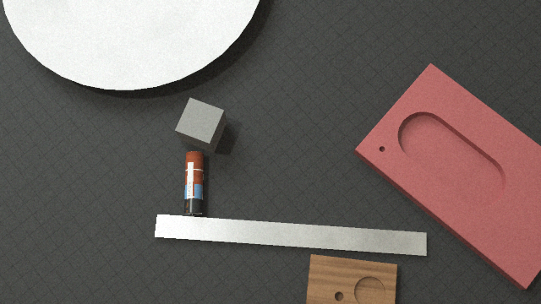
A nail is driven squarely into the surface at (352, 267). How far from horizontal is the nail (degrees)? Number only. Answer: 90
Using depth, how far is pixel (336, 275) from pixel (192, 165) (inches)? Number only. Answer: 6
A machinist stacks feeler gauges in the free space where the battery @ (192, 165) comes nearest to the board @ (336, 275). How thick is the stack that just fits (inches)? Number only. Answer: 4
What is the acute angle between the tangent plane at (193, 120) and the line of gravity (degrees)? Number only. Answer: 90
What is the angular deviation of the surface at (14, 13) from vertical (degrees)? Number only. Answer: 72
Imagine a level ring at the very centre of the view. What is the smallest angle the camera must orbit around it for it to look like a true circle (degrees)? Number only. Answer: 15
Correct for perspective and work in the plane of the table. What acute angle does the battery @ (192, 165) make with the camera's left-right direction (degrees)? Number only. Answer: 89
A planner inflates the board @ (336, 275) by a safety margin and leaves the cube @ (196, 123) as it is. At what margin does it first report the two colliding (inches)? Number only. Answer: 5
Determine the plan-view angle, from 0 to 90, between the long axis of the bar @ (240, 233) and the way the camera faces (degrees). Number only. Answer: 82
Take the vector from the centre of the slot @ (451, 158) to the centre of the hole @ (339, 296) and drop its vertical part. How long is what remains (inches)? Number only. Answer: 6
